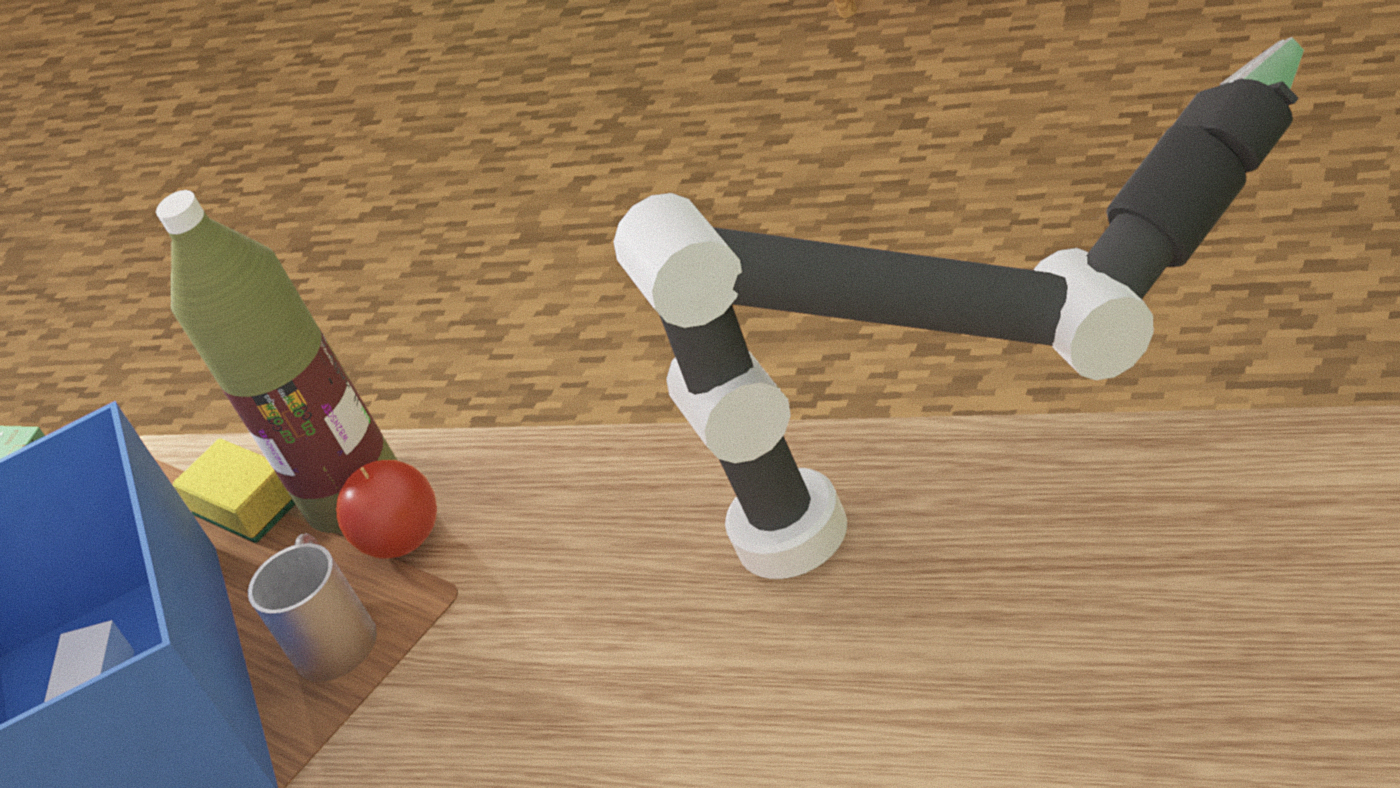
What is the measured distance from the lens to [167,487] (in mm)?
1957

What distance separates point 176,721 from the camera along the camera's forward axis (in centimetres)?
173.0

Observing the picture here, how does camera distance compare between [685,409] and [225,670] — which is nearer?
[685,409]

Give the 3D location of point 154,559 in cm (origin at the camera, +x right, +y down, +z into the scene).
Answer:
(-38.9, 11.8, 177.6)

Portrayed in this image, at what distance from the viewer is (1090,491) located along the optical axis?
174.1 cm

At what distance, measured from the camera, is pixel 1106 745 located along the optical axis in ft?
5.171

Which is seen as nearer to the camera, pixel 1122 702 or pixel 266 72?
pixel 1122 702

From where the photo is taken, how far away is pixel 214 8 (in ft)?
14.636

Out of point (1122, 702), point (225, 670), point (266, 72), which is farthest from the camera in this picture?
point (266, 72)

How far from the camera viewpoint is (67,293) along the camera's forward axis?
393.1 centimetres

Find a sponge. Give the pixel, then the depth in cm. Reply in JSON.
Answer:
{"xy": [235, 491], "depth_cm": 200.9}

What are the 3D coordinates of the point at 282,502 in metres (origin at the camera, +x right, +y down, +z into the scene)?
(-0.339, 0.088, 2.024)

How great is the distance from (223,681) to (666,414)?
1455mm

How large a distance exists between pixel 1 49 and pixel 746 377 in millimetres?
3300

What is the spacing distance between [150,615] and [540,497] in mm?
333

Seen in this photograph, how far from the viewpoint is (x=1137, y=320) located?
1.655m

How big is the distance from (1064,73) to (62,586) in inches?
73.59

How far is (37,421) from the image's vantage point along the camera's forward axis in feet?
12.133
